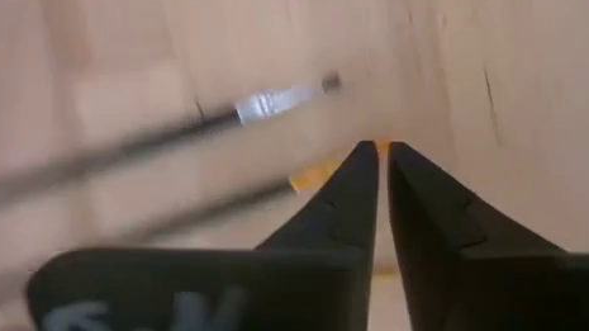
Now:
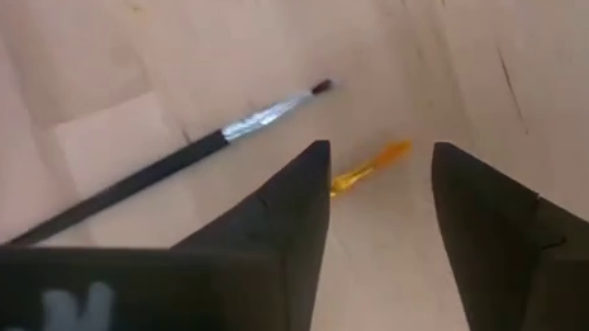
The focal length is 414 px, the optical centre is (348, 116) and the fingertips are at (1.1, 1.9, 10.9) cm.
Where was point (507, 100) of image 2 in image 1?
[487, 116]
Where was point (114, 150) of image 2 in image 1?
[130, 110]
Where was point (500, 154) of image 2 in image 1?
[475, 160]
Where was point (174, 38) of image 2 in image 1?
[203, 16]
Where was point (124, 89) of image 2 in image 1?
[149, 54]
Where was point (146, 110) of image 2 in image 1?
[165, 76]
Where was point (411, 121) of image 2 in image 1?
[403, 122]
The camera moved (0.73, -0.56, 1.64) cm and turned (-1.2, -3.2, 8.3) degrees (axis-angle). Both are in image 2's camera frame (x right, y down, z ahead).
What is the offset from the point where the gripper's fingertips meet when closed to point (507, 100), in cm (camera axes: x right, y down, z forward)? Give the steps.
In image 1: (487, 116)
Lens distortion: small
Corrected for the turn = (487, 116) rotated by (1.2, 3.2, -8.3) degrees = (511, 85)
Parallax in y = 85 - 100 = -15 px
Pixels from centre = 85 - 116 = -31 px
Depth = (focal length × move down - pixels from centre × move ahead) / parallax = (414 × (-0.56) - (-31) × 1.64) / (-15) = (-231.84 - (-50.84)) / (-15) = -181 / (-15) = 12.1 cm
Right of the camera = (x - centre x) × depth / focal length = (507 - 348) × 12.1 / 414 = 4.6 cm
Down from the camera = (y - centre y) × depth / focal length = (100 - 116) × 12.1 / 414 = -0.5 cm
From the fingertips = (right, down, depth) - fingertips = (4.6, -0.5, 12.1) - (1.1, 1.9, 10.9) = (3.5, -2.4, 1.2) cm
Between the fingers? no
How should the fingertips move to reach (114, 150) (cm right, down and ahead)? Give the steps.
In image 1: (130, 110)
Lens distortion: small
Corrected for the turn = (130, 110) rotated by (1.2, 3.2, -8.3) degrees = (159, 131)
Parallax in x = 159 - 114 = 45 px
Pixels from centre = 159 - 348 = -189 px
Depth = (focal length × move right - pixels from centre × move ahead) / parallax = (414 × 0.73 - (-189) × 1.64) / 45 = (302.22 - (-309.96)) / 45 = 612.18 / 45 = 13.6 cm
Right of the camera = (x - centre x) × depth / focal length = (114 - 348) × 13.6 / 414 = -7.7 cm
Down from the camera = (y - centre y) × depth / focal length = (150 - 116) × 13.6 / 414 = 1.1 cm
From the fingertips = (right, down, depth) - fingertips = (-7.7, 1.1, 13.6) - (1.1, 1.9, 10.9) = (-8.8, -0.8, 2.7) cm
Between the fingers? no
